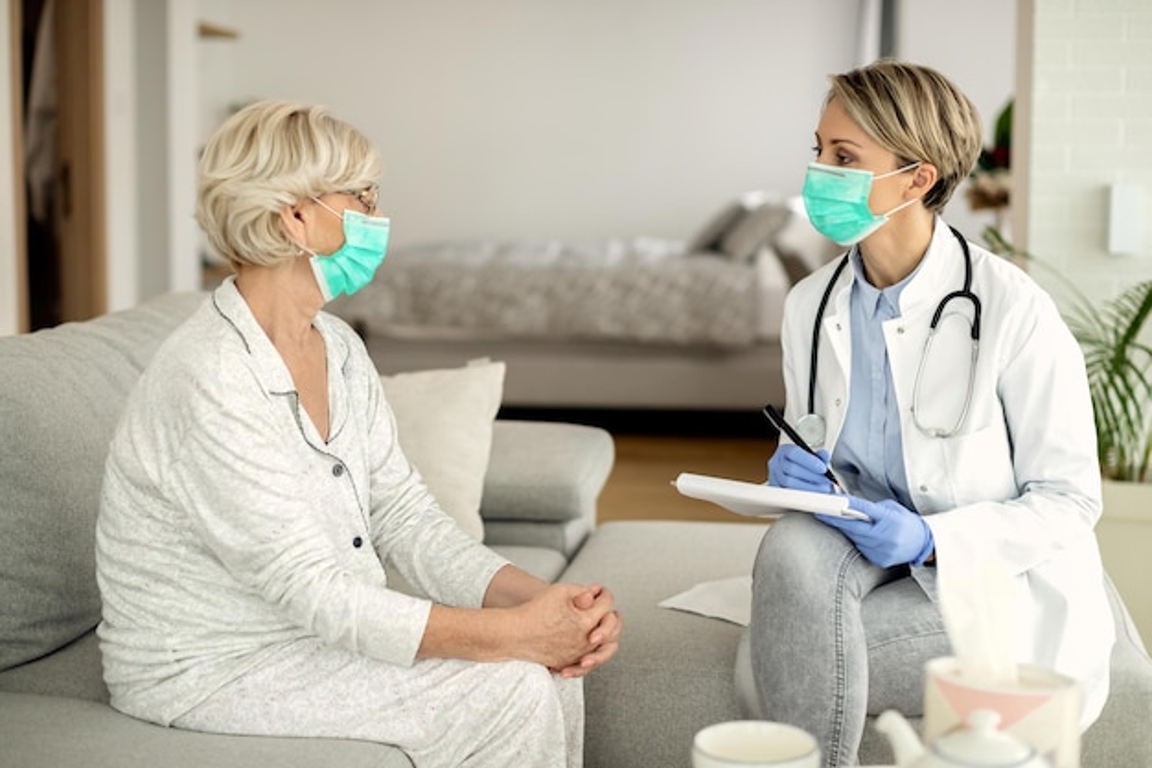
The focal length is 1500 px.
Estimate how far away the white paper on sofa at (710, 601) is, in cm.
245.9
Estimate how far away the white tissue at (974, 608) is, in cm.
123.4
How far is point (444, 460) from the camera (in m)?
2.809
